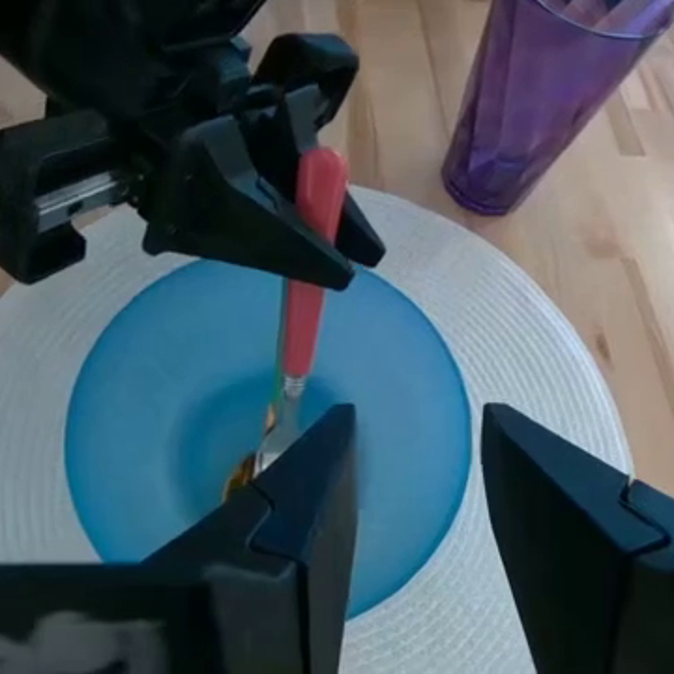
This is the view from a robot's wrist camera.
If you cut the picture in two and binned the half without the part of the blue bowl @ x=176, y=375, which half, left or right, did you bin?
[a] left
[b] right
b
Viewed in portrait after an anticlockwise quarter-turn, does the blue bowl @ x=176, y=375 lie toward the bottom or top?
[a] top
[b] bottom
b
